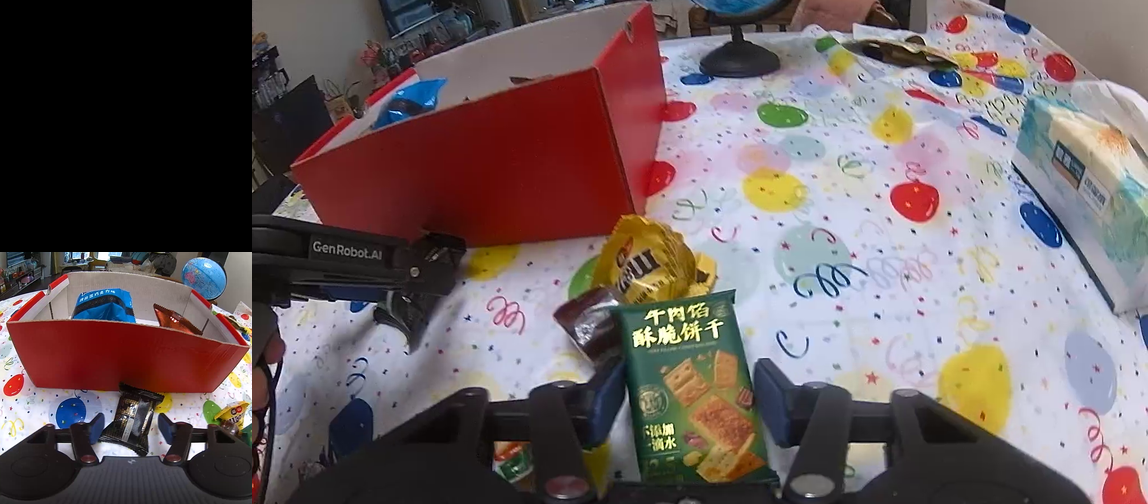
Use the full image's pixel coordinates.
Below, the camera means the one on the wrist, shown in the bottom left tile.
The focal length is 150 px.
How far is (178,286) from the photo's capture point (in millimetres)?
258

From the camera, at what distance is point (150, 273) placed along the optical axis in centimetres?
155.4

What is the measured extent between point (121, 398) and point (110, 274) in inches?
9.84

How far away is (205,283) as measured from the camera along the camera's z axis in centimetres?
28.4

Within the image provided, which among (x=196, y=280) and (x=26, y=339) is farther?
(x=196, y=280)

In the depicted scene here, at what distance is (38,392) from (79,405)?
0.065 m

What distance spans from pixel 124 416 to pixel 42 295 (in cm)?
19.4

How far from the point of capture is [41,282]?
8.876 ft

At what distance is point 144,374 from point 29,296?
0.548m

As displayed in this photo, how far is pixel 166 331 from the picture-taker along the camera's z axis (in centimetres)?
11.2

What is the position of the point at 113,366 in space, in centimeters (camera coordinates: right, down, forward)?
(-1.3, -1.2, 15.1)

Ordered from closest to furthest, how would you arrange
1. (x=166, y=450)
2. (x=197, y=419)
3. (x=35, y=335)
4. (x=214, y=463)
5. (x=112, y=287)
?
(x=214, y=463), (x=35, y=335), (x=166, y=450), (x=197, y=419), (x=112, y=287)

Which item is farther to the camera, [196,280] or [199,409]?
[196,280]

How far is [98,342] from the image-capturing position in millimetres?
122

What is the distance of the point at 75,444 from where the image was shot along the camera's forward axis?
0.232 feet

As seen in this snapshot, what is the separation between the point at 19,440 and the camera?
131 mm

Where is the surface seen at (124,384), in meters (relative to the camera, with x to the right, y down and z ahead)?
(-0.002, 0.008, 0.174)
